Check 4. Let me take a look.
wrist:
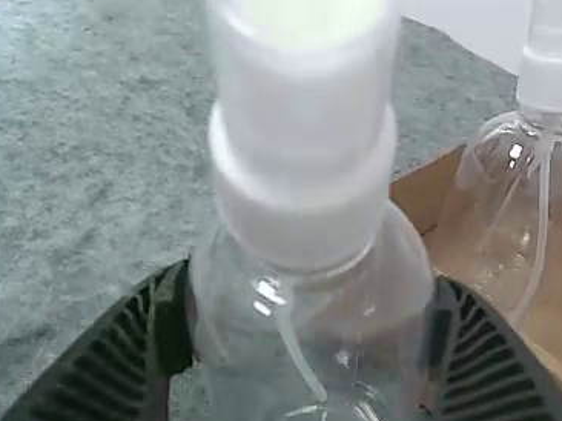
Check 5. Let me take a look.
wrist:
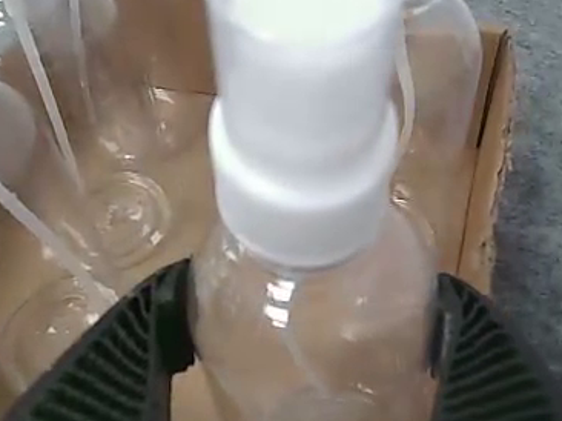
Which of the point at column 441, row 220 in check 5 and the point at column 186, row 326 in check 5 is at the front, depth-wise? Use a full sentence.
Between the point at column 186, row 326 in check 5 and the point at column 441, row 220 in check 5, the nearer to the camera turns out to be the point at column 186, row 326 in check 5.
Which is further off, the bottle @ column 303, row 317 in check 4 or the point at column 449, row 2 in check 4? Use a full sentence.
Of the bottle @ column 303, row 317 in check 4 and the point at column 449, row 2 in check 4, the camera is farther from the point at column 449, row 2 in check 4.
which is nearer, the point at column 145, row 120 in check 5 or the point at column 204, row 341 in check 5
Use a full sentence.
The nearer to the camera, of the point at column 145, row 120 in check 5 and the point at column 204, row 341 in check 5, is the point at column 204, row 341 in check 5.
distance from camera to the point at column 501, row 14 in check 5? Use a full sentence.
The point at column 501, row 14 in check 5 has a depth from the camera of 12.3 in.
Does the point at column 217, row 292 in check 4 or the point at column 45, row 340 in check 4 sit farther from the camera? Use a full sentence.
Comparing the point at column 45, row 340 in check 4 and the point at column 217, row 292 in check 4, the more distant object is the point at column 45, row 340 in check 4.
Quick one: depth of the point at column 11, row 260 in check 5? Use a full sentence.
The distance between the lens and the point at column 11, row 260 in check 5 is 9.4 in.
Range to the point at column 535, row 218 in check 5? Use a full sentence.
The distance from the camera to the point at column 535, row 218 in check 5 is 9.3 in.
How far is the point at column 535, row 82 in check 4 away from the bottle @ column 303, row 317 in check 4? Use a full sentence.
Taking depth into account, the point at column 535, row 82 in check 4 and the bottle @ column 303, row 317 in check 4 are 5.7 in apart.
